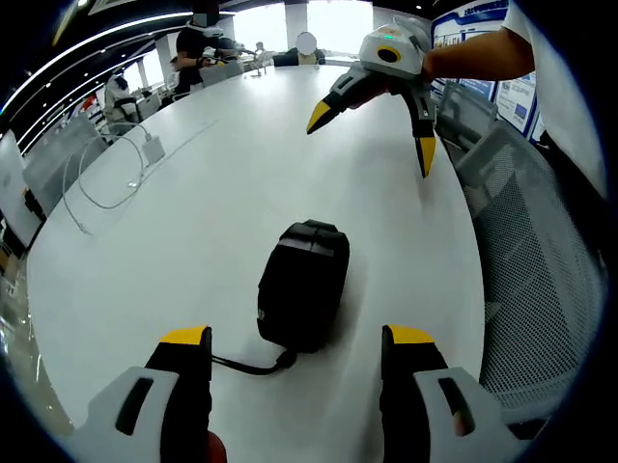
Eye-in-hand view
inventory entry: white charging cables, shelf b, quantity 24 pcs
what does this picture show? a gripper's yellow-tipped jaws are on either side of a black corded object on a white table, while a person holds a second gripper nearby.
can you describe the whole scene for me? a wide fisheye view looks across a white table with a chunky black object and its thin black cord near the front. yellow-tipped gripper jaws reach in from the bottom, and someone on the right holds another gripper with similar tips over the table. grey mesh chairs sit along the side, with people and bright windows in the background.
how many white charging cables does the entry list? 24 pcs
What's the depth to the tape measure at (304, 282) in centimetres? Roughly is fine. Reply in plain English. It's roughly 10 cm from the lens.
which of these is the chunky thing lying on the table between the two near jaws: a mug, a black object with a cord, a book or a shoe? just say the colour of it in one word black
